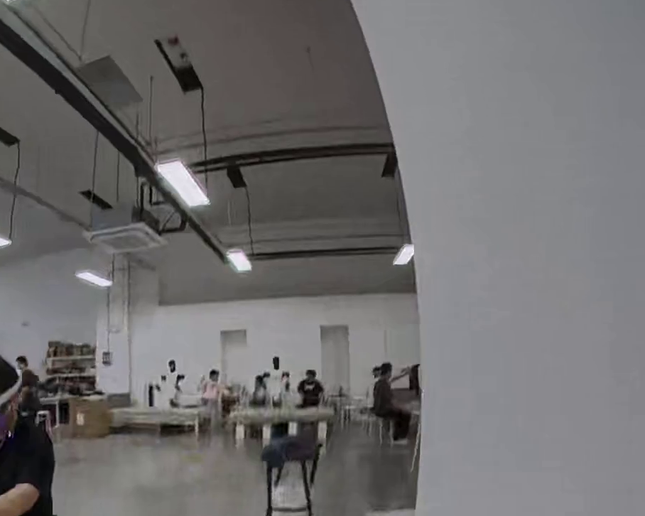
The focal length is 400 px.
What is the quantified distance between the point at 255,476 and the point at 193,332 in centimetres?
443.6

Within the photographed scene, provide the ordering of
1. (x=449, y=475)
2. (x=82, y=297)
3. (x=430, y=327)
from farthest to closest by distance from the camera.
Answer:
(x=82, y=297)
(x=430, y=327)
(x=449, y=475)

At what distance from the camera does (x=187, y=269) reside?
8.569 meters

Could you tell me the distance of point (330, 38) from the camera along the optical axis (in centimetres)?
508.6

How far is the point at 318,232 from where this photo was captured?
1003.1 cm

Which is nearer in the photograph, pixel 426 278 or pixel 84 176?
pixel 426 278

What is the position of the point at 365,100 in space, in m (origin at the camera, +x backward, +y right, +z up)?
(-6.383, 0.807, 2.505)

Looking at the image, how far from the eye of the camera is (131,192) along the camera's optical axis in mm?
8042

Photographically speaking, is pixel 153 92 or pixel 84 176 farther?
pixel 84 176

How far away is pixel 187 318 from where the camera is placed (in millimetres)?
8228

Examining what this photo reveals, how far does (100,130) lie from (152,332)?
5589mm

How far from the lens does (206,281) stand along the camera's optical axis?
335.99 inches

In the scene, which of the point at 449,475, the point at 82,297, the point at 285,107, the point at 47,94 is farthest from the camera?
the point at 82,297

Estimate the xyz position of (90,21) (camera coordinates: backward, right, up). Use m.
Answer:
(-3.915, -2.378, 3.056)

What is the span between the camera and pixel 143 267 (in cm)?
845.7

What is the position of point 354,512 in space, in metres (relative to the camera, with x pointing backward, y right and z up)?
(-3.161, 0.427, -2.192)

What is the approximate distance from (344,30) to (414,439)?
618.2 cm

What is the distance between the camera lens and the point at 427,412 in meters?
1.241

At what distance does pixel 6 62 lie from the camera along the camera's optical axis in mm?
3875

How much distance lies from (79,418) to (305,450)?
586.7cm

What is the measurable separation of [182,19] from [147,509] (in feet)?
18.004

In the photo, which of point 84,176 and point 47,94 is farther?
point 84,176

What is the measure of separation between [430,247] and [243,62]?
5034 mm
